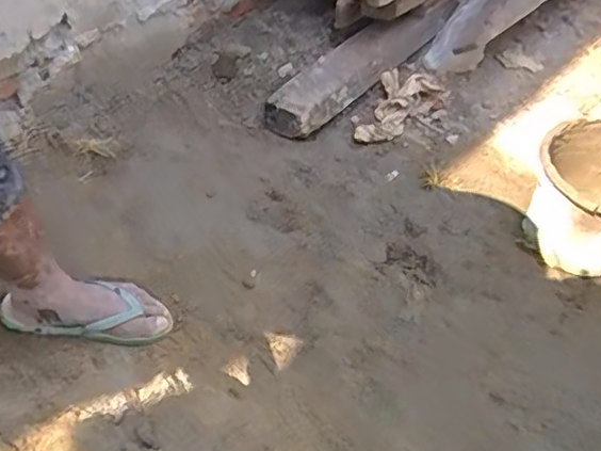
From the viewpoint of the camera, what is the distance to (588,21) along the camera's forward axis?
231.6 centimetres

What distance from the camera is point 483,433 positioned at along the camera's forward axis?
3.433 ft

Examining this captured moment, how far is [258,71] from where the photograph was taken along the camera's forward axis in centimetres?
172.0

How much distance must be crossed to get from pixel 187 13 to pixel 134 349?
97.8cm

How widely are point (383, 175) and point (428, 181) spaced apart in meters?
0.11

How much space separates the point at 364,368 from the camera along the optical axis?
1.11m

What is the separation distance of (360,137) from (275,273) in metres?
0.49

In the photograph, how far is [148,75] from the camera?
1.61 metres

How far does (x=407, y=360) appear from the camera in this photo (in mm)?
1127

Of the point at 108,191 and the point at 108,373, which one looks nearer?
the point at 108,373

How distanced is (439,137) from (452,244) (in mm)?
383

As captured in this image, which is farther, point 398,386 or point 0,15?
point 0,15

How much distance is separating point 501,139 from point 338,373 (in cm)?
106.6

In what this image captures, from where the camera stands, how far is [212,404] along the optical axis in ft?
2.96

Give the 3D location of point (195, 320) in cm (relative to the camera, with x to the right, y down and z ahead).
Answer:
(-19.0, 17.1, 114.0)

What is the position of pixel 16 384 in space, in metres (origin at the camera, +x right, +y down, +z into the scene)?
(-0.425, 0.238, 0.933)

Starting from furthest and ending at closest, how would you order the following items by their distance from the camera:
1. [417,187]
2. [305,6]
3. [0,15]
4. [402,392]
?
1. [305,6]
2. [417,187]
3. [0,15]
4. [402,392]

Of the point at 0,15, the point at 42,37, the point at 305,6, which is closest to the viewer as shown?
the point at 0,15

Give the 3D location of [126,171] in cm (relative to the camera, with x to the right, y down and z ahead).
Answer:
(-38.3, -11.9, 139.0)

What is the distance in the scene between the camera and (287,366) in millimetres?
1114

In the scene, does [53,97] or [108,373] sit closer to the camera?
[108,373]

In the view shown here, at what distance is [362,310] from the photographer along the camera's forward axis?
3.896 feet

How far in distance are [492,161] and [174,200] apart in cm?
79.9
